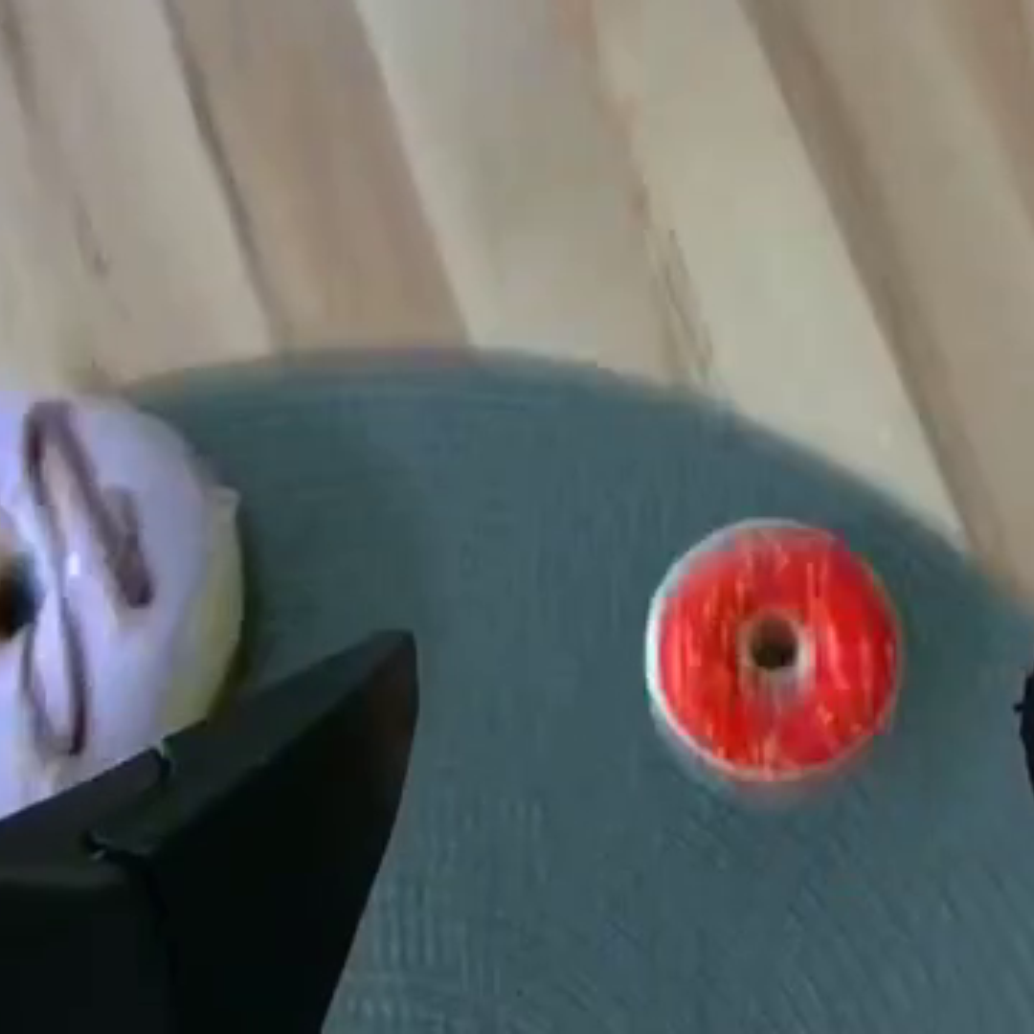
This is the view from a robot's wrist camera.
Is the red donut near (774, 630) farther from the left or right edge of the photo?
A) left
B) right

A)

Suppose the big dark grey disc near (481, 498) gets carried past the red donut near (774, 630) to its far side. Would it go right or left across the image?
A) right
B) left

A)

